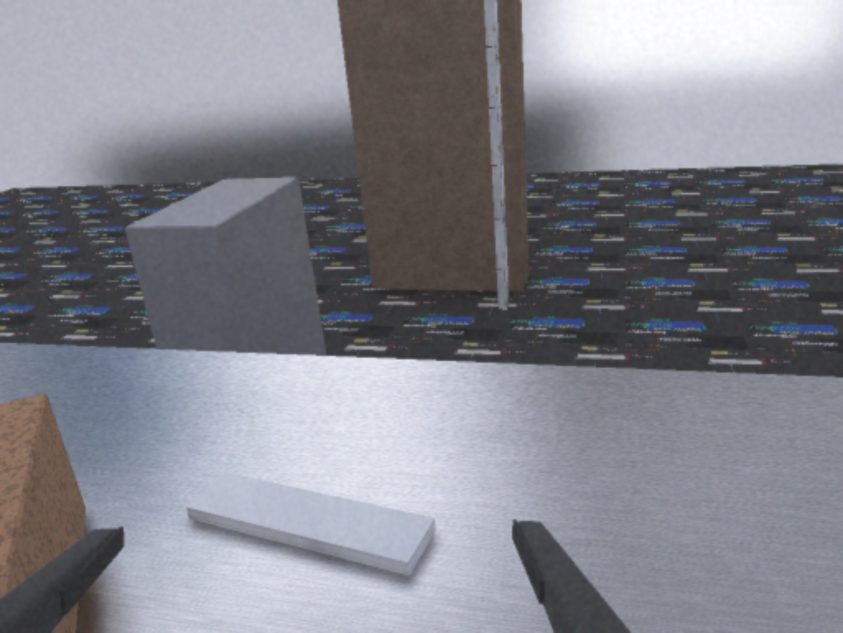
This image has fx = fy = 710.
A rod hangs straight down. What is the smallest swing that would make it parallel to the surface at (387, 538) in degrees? 90
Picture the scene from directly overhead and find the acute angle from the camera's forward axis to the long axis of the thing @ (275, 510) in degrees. 64
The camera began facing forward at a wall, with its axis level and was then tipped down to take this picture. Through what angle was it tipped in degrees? 24
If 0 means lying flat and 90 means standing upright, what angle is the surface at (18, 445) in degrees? 0
